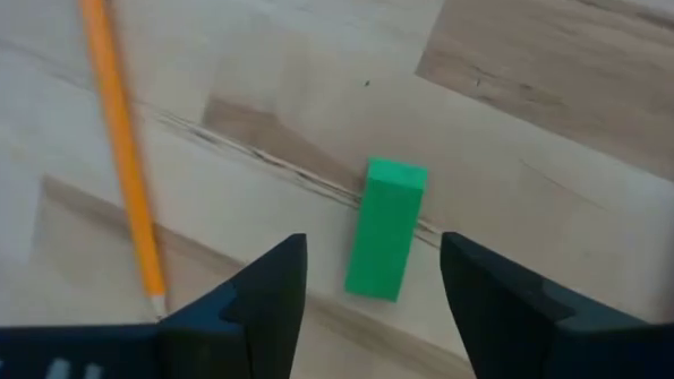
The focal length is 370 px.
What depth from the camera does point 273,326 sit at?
0.072 m

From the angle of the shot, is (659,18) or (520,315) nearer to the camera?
(520,315)

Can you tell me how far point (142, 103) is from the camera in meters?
0.133

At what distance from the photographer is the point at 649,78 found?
108mm

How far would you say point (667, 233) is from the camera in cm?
11.8

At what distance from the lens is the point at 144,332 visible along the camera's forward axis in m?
0.035

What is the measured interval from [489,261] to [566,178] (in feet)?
0.187

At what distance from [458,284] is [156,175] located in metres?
0.113

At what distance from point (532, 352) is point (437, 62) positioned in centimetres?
8.6

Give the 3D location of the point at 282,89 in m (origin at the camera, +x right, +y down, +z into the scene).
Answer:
(-0.018, -0.034, 0.124)

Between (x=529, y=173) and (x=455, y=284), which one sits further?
(x=529, y=173)

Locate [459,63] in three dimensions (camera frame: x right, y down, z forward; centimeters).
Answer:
(3.9, -4.0, 11.4)

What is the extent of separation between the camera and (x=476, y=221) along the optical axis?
12.6 cm

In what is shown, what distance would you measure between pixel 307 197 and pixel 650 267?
0.119 metres

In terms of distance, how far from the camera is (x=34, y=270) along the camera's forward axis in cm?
15.8

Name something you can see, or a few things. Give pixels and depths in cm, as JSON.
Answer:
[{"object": "short green crayon", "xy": [384, 243], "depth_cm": 12.9}, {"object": "orange pencil", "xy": [121, 139], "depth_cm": 13.5}]

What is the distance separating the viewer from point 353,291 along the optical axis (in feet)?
0.447
